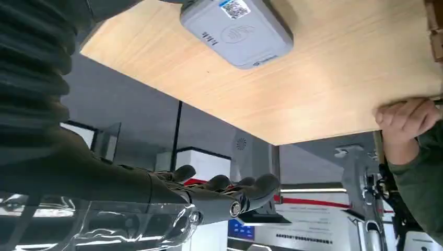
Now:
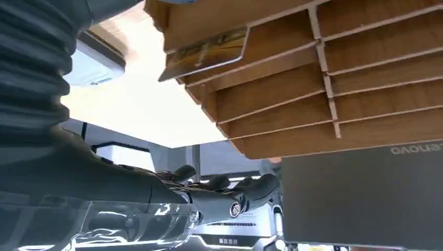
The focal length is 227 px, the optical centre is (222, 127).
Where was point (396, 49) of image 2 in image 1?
out of view
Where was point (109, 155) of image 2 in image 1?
[187, 160]
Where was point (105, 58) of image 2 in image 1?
[283, 32]
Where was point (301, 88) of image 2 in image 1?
out of view
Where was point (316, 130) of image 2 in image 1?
out of view
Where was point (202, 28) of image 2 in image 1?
out of view
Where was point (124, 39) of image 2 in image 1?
[300, 11]
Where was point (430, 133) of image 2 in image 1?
out of view
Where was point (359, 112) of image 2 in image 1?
out of view
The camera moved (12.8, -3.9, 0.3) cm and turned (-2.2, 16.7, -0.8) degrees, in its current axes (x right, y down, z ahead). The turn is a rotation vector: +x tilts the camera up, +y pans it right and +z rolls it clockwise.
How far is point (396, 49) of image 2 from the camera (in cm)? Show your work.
Match in image 1: out of view, so can't triangulate
Depth by eye ≈ 14.0 cm
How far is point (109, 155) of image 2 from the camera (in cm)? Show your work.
Match in image 1: (187, 160)
Lens distortion: small
Without the rotation = (187, 160) rotated by (2.2, -16.7, 0.8) degrees = (114, 153)
Disparity in x = 114 − 109 = 5 px, too small to triangulate
Depth by eye ≈ 325.5 cm
